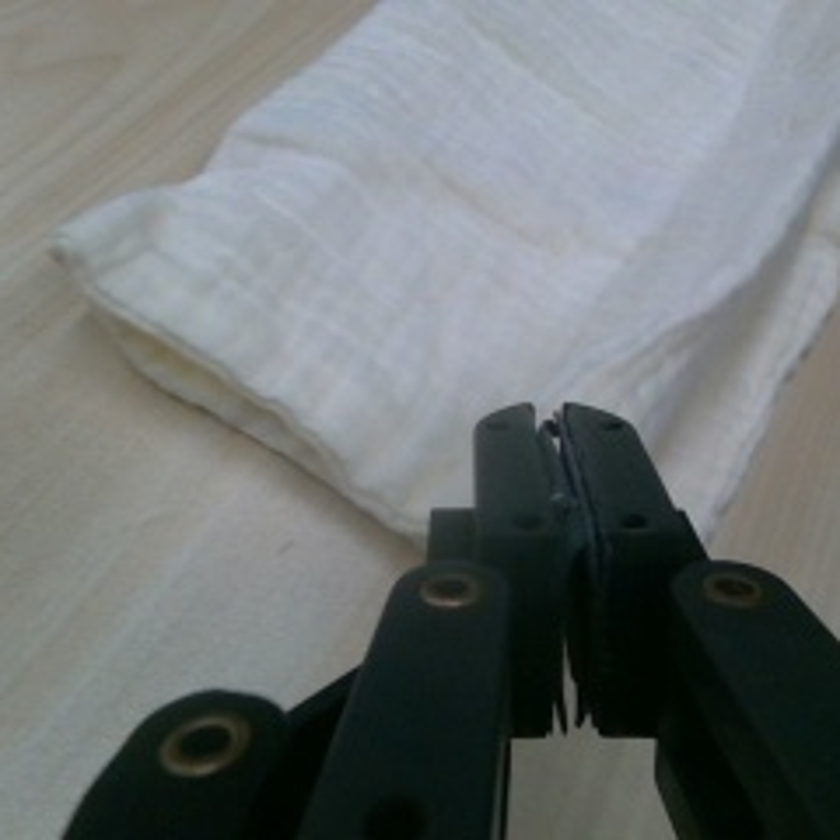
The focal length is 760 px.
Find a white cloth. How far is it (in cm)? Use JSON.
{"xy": [540, 204], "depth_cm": 19.6}
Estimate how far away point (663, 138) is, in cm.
22.1
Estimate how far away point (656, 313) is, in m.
0.176
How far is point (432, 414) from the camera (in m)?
0.156
